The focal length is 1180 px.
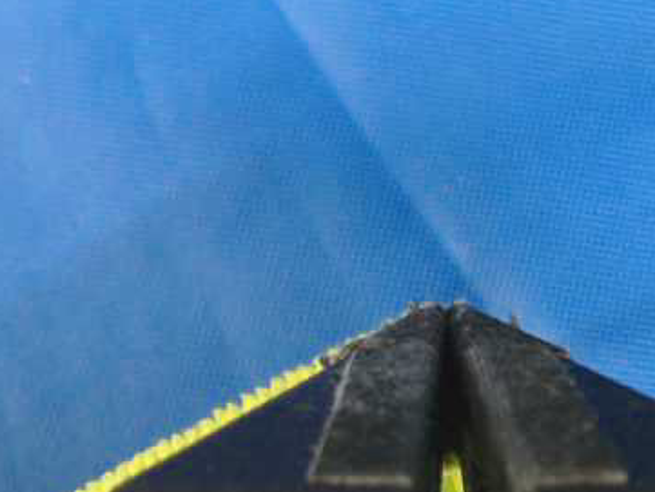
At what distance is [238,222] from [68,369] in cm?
4.7

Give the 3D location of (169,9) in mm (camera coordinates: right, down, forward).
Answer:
(-34, -51, 261)

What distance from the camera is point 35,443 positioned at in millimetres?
247

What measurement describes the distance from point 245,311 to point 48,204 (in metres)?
0.05

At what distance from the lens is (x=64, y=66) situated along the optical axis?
0.853ft

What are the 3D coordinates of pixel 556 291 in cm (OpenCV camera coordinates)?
(4.8, 0.9, 24.5)

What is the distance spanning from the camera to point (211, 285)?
250 millimetres

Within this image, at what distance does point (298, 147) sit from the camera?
0.25 metres

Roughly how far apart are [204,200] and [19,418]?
0.06 meters

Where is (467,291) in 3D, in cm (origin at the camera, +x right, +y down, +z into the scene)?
(2.9, 1.0, 24.7)

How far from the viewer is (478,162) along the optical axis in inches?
9.88

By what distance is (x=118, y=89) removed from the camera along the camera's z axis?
258 millimetres

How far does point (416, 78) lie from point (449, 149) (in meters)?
0.02

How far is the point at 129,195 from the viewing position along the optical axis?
0.835ft

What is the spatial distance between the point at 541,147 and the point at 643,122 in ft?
0.07

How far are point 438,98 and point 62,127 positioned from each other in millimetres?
81

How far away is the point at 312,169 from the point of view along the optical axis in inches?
9.95

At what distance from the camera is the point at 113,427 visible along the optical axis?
246mm
